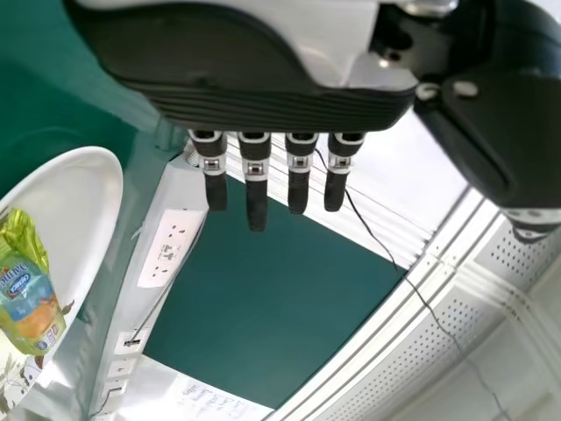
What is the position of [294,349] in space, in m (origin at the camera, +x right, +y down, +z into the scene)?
(0.012, 0.355, 0.792)

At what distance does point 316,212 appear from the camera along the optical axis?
2.106ft

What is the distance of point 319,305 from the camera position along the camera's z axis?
2.377 ft

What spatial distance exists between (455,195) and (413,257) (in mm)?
151

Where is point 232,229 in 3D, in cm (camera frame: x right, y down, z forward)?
(-10.7, 5.2, 64.8)

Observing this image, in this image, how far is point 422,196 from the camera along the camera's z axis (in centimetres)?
62.3

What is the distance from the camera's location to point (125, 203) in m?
0.441

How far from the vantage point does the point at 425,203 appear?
62.7 cm

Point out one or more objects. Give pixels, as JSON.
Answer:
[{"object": "packet", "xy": [26, 294]}, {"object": "plate", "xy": [91, 197]}]

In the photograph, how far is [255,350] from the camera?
31.09 inches

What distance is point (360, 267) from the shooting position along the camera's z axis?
682 mm

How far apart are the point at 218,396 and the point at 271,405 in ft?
0.504

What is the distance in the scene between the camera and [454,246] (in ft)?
2.188

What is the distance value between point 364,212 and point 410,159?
0.425 feet

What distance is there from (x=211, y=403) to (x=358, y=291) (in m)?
0.579
